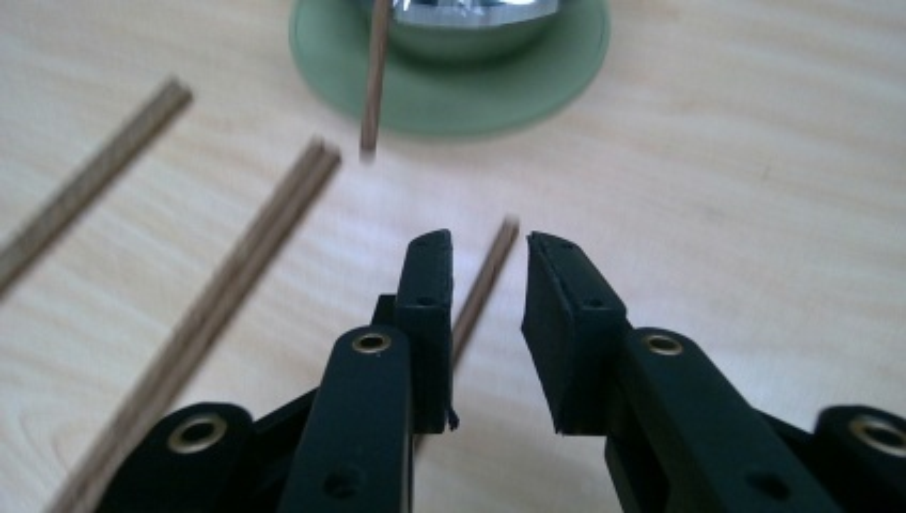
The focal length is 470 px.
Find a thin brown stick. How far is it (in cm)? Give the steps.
Location: (186, 347)
Edge pixels: (182, 323), (213, 346)
Size in pixels = sqrt((213 - 182)**2 + (346 - 323)**2) = 39 px
Physical size ~ 1.3 cm
Depth = focal length * physical size / size in pixels = 470 * 1.3 / 39 = 15.7 cm
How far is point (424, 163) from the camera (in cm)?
19.7
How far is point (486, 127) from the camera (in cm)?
20.2
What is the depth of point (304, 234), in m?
0.182
